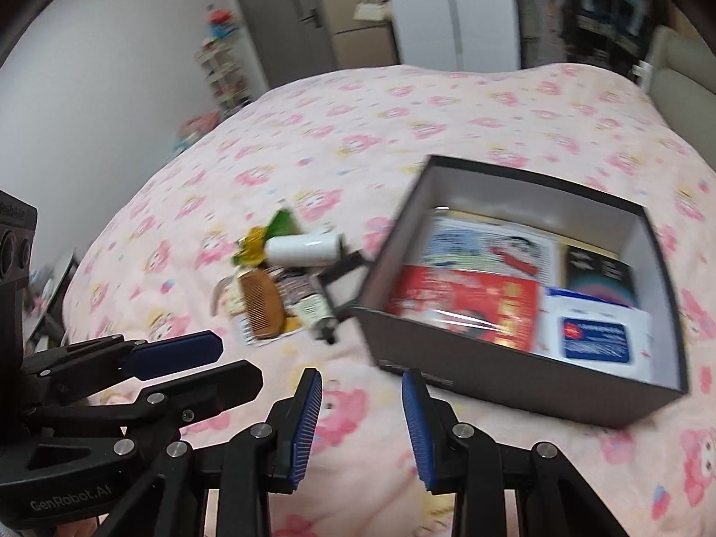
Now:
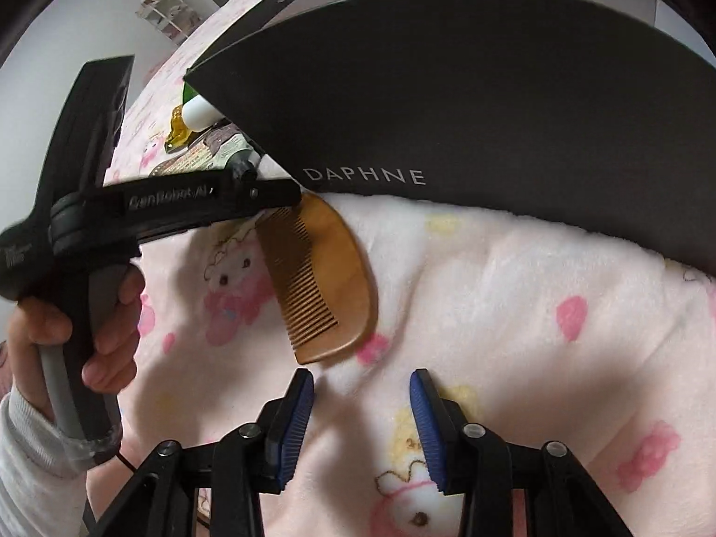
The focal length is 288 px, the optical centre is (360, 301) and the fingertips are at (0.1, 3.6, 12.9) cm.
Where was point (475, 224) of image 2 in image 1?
[473, 408]
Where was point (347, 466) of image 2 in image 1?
[391, 529]
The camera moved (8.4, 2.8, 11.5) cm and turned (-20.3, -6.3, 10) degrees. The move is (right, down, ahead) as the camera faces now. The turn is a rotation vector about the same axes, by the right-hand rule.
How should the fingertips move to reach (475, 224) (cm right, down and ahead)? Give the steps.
Match in image 1: (473, 408)
Lens distortion: too large to triangulate
Depth by eye ≈ 12.6 cm
Right of the camera ≈ 5.4 cm
Down from the camera ≈ -3.7 cm
Offset = (right, down, depth) - fingertips = (5.4, -3.7, 12.6) - (0.1, 3.6, 12.9) = (5.3, -7.3, -0.3) cm
Would the fingertips close on that exact spot? no
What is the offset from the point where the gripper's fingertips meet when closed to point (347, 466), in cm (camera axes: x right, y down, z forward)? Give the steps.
Match in image 1: (391, 529)
Lens distortion: too large to triangulate
Depth by eye ≈ 11.2 cm
Right of the camera ≈ -0.6 cm
Down from the camera ≈ 7.3 cm
Offset = (right, down, depth) - fingertips = (-0.6, 7.3, 11.2) - (0.1, 3.6, 12.9) = (-0.7, 3.7, -1.7) cm
Would the fingertips close on that exact spot? no
